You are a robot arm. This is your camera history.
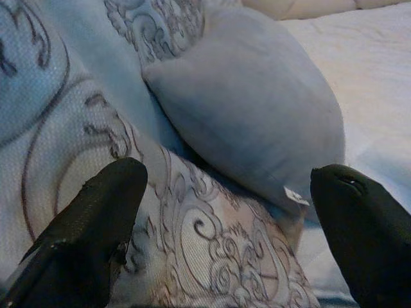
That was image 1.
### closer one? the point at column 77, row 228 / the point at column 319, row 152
When the point at column 77, row 228 and the point at column 319, row 152 are compared by distance to the camera, the closer is the point at column 77, row 228.

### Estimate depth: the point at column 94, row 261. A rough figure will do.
In camera coordinates, the point at column 94, row 261 has a depth of 65 mm.

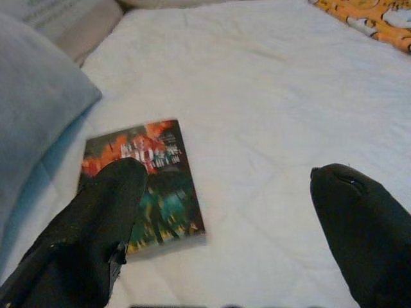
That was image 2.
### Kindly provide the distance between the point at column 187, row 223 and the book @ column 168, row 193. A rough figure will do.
Taking depth into account, the point at column 187, row 223 and the book @ column 168, row 193 are 48 mm apart.

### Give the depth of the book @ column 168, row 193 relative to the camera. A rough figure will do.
In this image, the depth of the book @ column 168, row 193 is roughly 312 mm.

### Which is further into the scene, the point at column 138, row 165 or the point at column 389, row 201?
As for the point at column 138, row 165 and the point at column 389, row 201, the farther away is the point at column 138, row 165.

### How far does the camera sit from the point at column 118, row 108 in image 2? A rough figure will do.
The point at column 118, row 108 in image 2 lies at roughly 477 mm from the camera.

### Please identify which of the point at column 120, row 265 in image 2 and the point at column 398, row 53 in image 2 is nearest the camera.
Looking at the point at column 120, row 265 in image 2 and the point at column 398, row 53 in image 2, the camera sits closer to the point at column 120, row 265 in image 2.

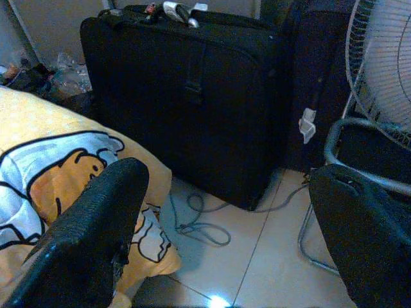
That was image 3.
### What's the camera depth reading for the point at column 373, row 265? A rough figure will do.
From the lens, the point at column 373, row 265 is about 68 mm away.

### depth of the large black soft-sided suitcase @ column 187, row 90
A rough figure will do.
The large black soft-sided suitcase @ column 187, row 90 has a depth from the camera of 708 mm.

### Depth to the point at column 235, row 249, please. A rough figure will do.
Looking through the camera, the point at column 235, row 249 is about 843 mm away.

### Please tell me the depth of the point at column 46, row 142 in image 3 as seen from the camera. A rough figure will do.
The depth of the point at column 46, row 142 in image 3 is 377 mm.

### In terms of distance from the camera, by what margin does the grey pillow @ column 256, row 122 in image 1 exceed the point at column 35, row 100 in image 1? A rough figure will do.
The depth gap between the point at column 35, row 100 in image 1 and the farther grey pillow @ column 256, row 122 in image 1 is 146 mm.

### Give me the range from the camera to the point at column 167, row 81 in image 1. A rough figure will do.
The point at column 167, row 81 in image 1 has a depth from the camera of 229 mm.

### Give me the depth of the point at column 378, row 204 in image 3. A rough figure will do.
The picture puts the point at column 378, row 204 in image 3 at a depth of 70 mm.

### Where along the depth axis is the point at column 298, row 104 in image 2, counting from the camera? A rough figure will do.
Measured from the camera, the point at column 298, row 104 in image 2 is 455 mm away.

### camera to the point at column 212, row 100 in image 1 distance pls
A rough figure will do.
Looking through the camera, the point at column 212, row 100 in image 1 is about 235 mm away.

